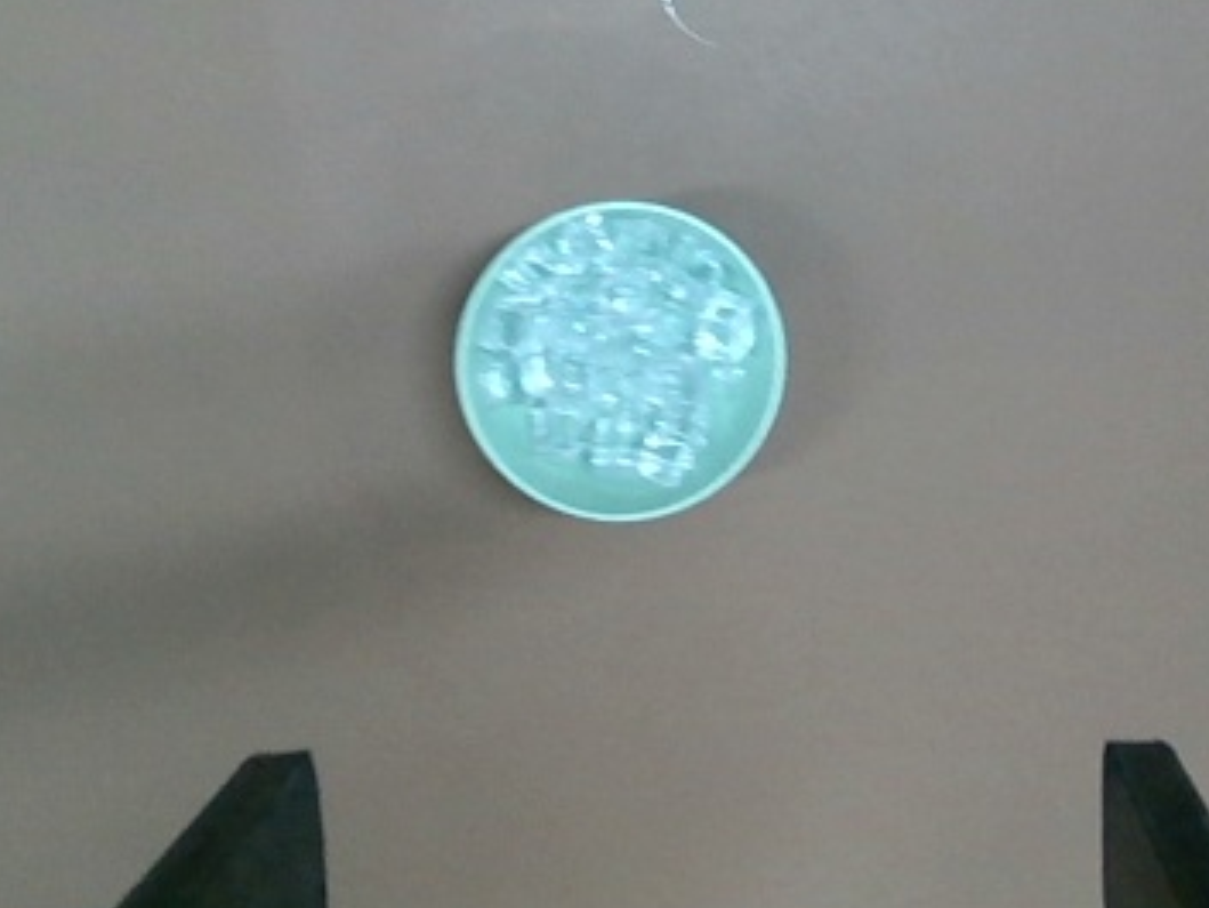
how wide would u say the green bowl is
Report lengths in centimetres. Format: JSON
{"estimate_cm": 13.7}

How far into the scene is the green bowl, counting from the camera in centimetres? Format: JSON
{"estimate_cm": 57.2}

